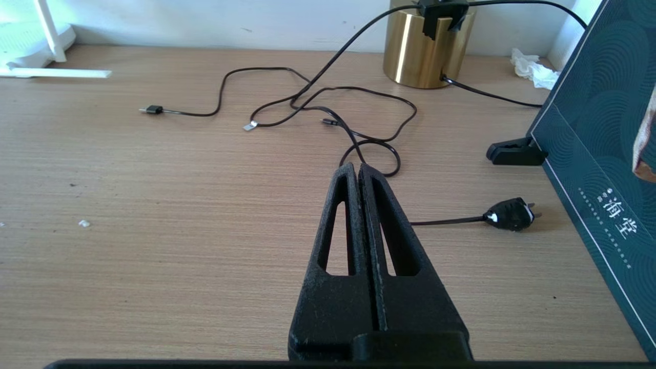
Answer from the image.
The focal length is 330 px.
Please determine whether the dark teal box seen at (595, 168) is closer to the camera than the surface at (171, 317). (yes/no)

No.

Check which of the surface at (303, 157) and the small black plug seen at (509, 213) is farther from the camera.

surface at (303, 157)

how far away is the surface at (431, 209) from the camera in this shot
I need it in metres. Leave out the unit.

0.36

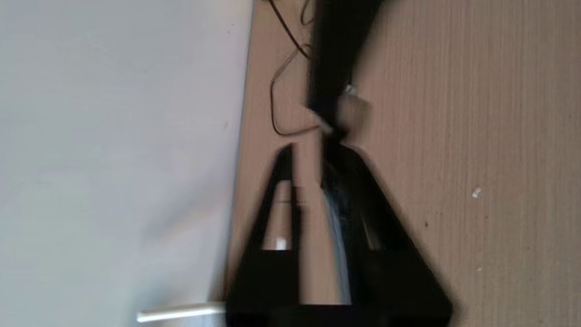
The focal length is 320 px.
Please determine whether the surface at (374, 144) is closer to the camera than the surface at (176, 269). (yes/no)

Yes.

Check which of the surface at (254, 40) and the surface at (373, 153) is farther from the camera.

surface at (254, 40)

how far away is the surface at (554, 93) from the camera in this shot
I need it in metres. Leave out the unit.

0.31

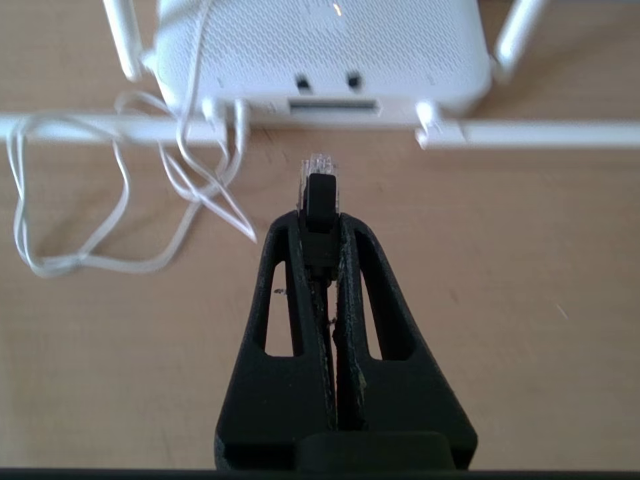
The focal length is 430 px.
Please determine whether the surface at (63, 67) is closer to the camera than the surface at (185, 71). (yes/no)

No.

Check which of the surface at (628, 101) and the surface at (216, 213) is farther from the camera.

surface at (628, 101)

how far away is the surface at (561, 321) from the camera in this shot
I need it in metres. Leave out the unit.

0.25

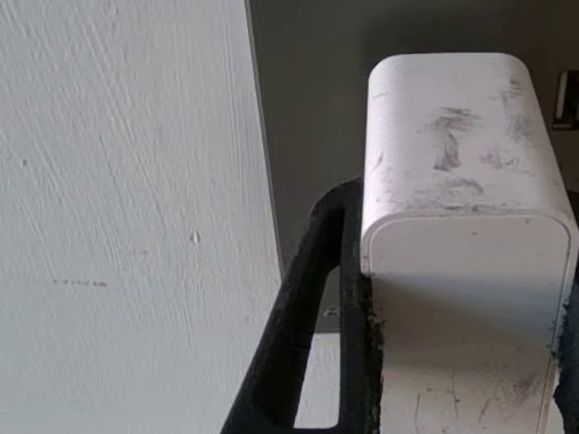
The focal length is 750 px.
Please determine whether the surface at (92, 84) is closer to the camera than the small white rounded-cube power adapter seen at (468, 256). (yes/no)

No.

Check which of the surface at (489, 31) and the surface at (391, 318) is farther from the camera.

surface at (489, 31)

how far away is the surface at (198, 33) from the camera in this shot
I need it in metres. Leave out the unit.

0.16

